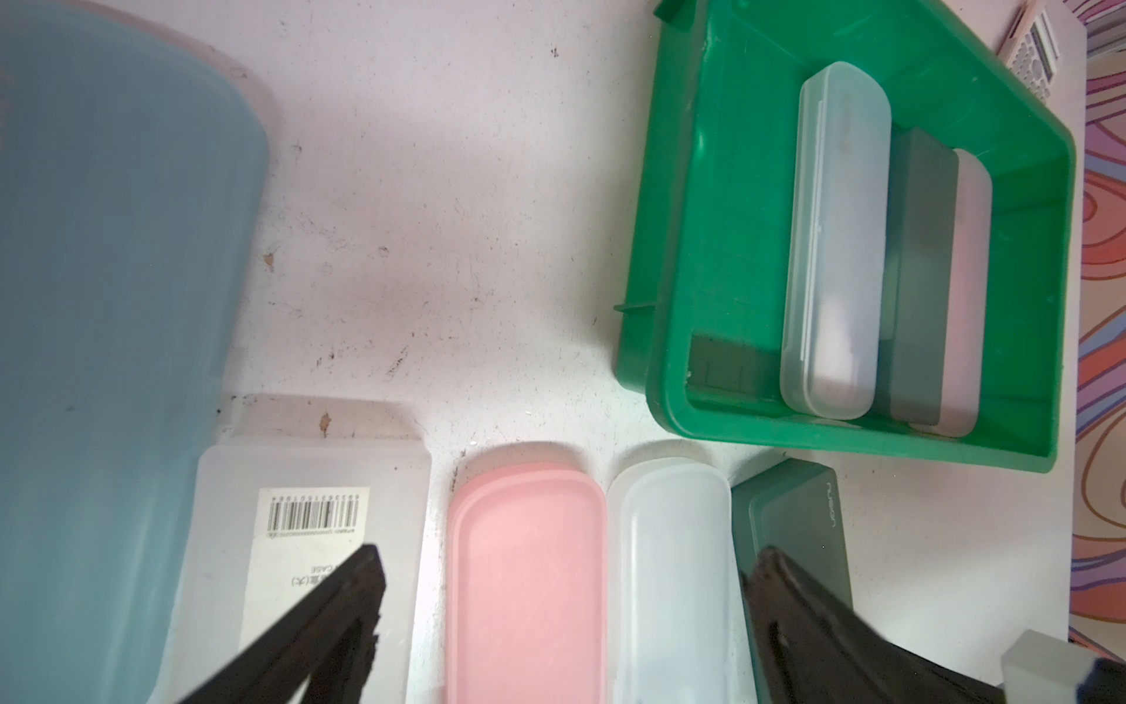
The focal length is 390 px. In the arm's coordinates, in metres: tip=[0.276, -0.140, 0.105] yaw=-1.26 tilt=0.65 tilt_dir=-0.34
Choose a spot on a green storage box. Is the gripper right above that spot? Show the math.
Green storage box: at (740, 54)
Spot straight below the gripper: (485, 477)
Offset right in the image ≈ 0.159 m
Offset up in the image ≈ 0.223 m
Image right, in the arm's axes = (cos(yaw), sin(yaw)) = (cos(-1.26), sin(-1.26)) = (0.306, -0.952)
Image up, in the arm's axes = (-sin(yaw), cos(yaw)) = (0.952, 0.306)
Move = offset right × image right + offset up × image up = 0.159 × (0.306, -0.952) + 0.223 × (0.952, 0.306) = (0.261, -0.083) m
Goal = tip + move = (0.276, -0.140) + (0.261, -0.083) = (0.537, -0.223) m
Distance to move = √(0.261² + (-0.083)²) = 0.274 m
Lined up (within 0.02 m)? 0.274 ≥ 0.02, so no
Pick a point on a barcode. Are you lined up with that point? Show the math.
Barcode: at (295, 514)
Spot straight below the gripper: (485, 477)
Offset right in the image ≈ -0.066 m
Offset up in the image ≈ -0.001 m
Image right, in the arm's axes = (cos(yaw), sin(yaw)) = (cos(-1.26), sin(-1.26)) = (0.306, -0.952)
Image up, in the arm's axes = (-sin(yaw), cos(yaw)) = (0.952, 0.306)
Move = offset right × image right + offset up × image up = -0.066 × (0.306, -0.952) + (-0.001) × (0.952, 0.306) = (-0.021, 0.063) m
Goal = tip + move = (0.276, -0.140) + (-0.021, 0.063) = (0.255, -0.077) m
Distance to move = √((-0.021)² + 0.063²) = 0.066 m
Lined up (within 0.02 m)? 0.066 ≥ 0.02, so no
